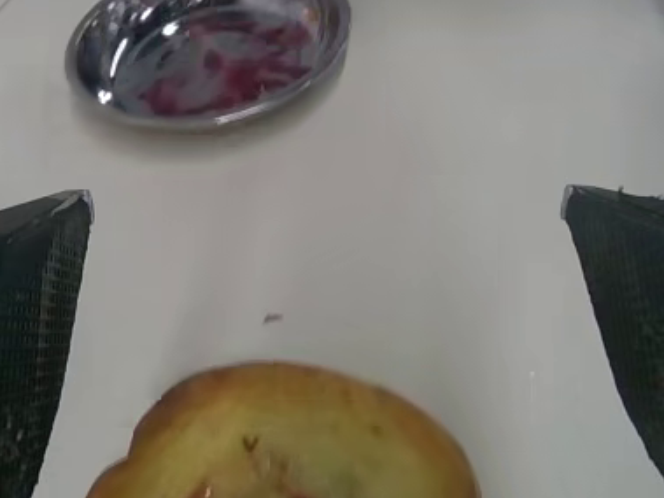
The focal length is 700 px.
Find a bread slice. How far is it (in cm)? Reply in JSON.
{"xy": [263, 463], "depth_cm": 18.8}
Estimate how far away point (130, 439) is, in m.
0.219
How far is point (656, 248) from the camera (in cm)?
7.9
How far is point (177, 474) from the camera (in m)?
0.189
